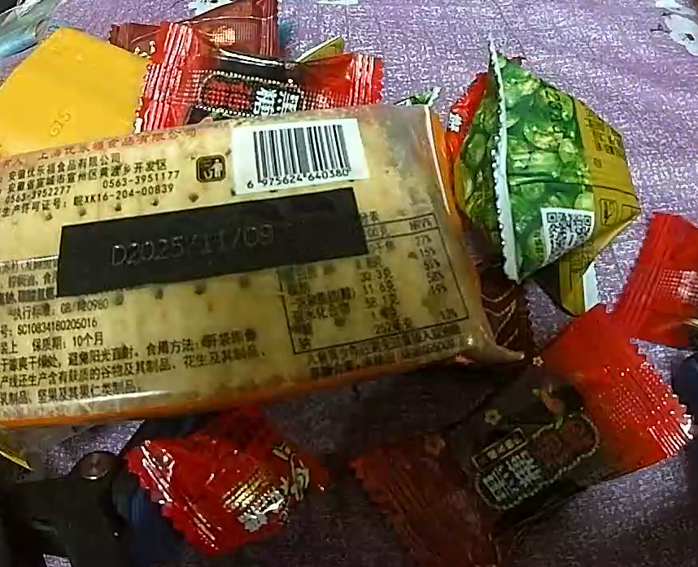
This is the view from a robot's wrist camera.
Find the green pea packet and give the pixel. [541, 175]
